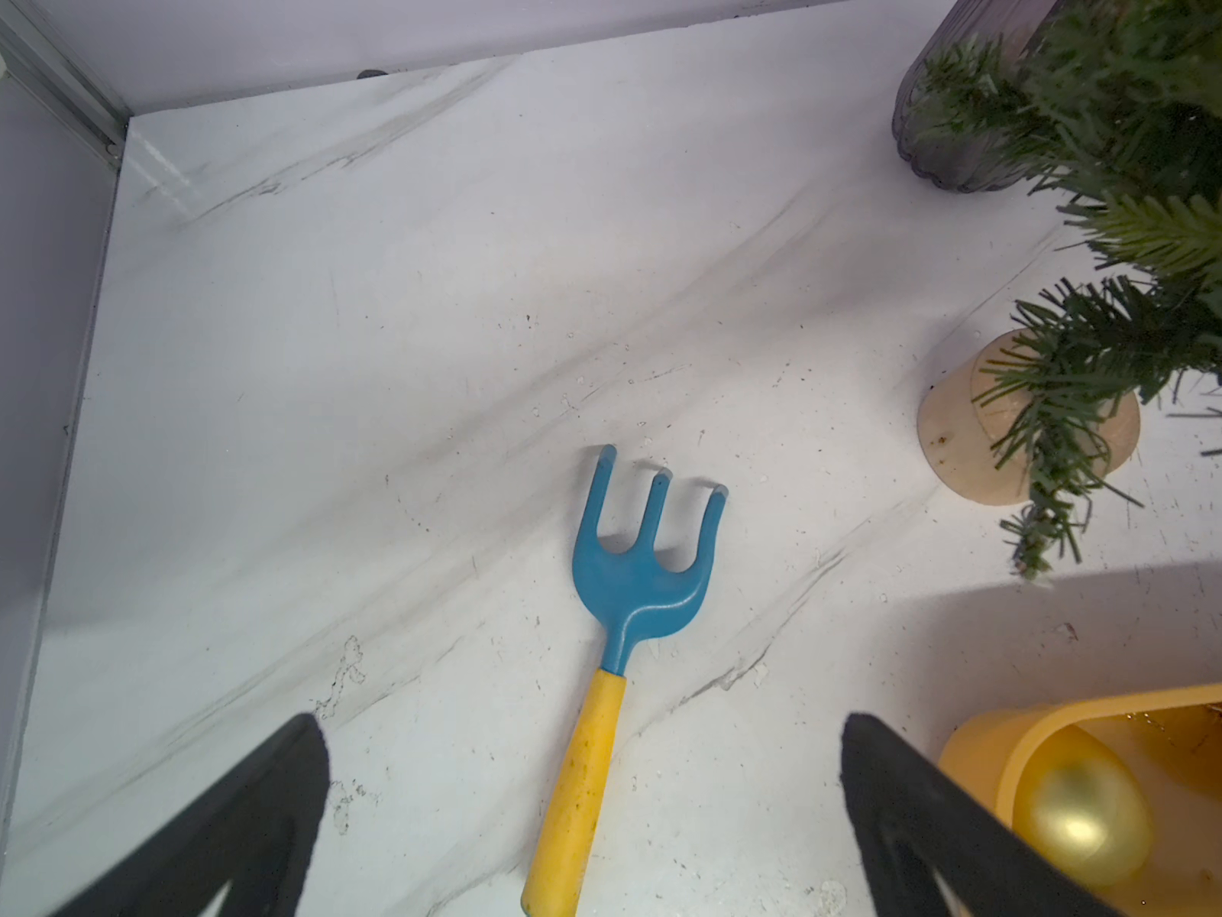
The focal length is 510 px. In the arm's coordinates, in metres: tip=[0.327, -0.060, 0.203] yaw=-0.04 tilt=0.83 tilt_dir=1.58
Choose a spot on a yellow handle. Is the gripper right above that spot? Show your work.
Yellow handle: at (559, 864)
Spot straight below the gripper: (613, 690)
Gap right in the picture ≈ -0.026 m
Gap up in the picture ≈ -0.067 m
Picture right, in the arm's axes = (cos(yaw), sin(yaw)) = (cos(-0.04), sin(-0.04)) = (0.999, -0.040)
Picture up, in the arm's axes = (-sin(yaw), cos(yaw)) = (0.040, 0.999)
Move = gap right × picture right + gap up × picture up = -0.026 × (0.999, -0.040) + (-0.067) × (0.040, 0.999) = (-0.029, -0.066) m
Target = tip + move = (0.327, -0.060) + (-0.029, -0.066) = (0.298, -0.126) m
Length of the move = √((-0.029)² + (-0.066)²) = 0.072 m
Lined up (within 0.02 m)? 0.072 ≥ 0.02, so no
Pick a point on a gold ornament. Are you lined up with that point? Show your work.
Gold ornament: at (1084, 819)
Spot straight below the gripper: (613, 690)
Gap right in the picture ≈ 0.188 m
Gap up in the picture ≈ -0.045 m
Picture right, in the arm's axes = (cos(yaw), sin(yaw)) = (cos(-0.04), sin(-0.04)) = (0.999, -0.040)
Picture up, in the arm's axes = (-sin(yaw), cos(yaw)) = (0.040, 0.999)
Move = gap right × picture right + gap up × picture up = 0.188 × (0.999, -0.040) + (-0.045) × (0.040, 0.999) = (0.186, -0.052) m
Target = tip + move = (0.327, -0.060) + (0.186, -0.052) = (0.513, -0.112) m
Length of the move = √(0.186² + (-0.052)²) = 0.193 m
Lined up (within 0.02 m)? 0.193 ≥ 0.02, so no
